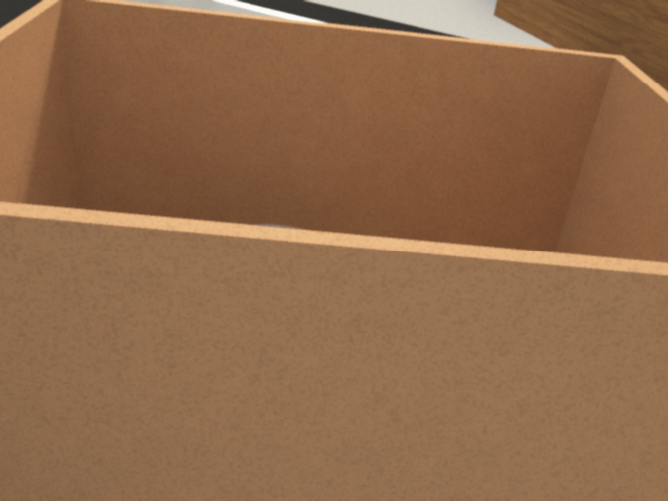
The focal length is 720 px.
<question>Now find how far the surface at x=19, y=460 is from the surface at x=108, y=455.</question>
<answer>Roughly 1.5in.</answer>
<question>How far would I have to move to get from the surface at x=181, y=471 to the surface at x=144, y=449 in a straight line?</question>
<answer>Roughly 0.7in.</answer>
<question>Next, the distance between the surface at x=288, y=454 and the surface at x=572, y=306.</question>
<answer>Roughly 5.1in.</answer>
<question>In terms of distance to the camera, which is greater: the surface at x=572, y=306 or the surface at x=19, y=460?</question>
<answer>The surface at x=19, y=460.</answer>
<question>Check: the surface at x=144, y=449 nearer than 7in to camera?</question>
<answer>No.</answer>
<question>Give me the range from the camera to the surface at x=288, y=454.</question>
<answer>Roughly 11.7in.</answer>
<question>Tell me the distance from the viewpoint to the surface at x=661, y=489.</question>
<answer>Roughly 12.2in.</answer>
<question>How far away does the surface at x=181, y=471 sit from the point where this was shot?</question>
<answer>Roughly 11.9in.</answer>
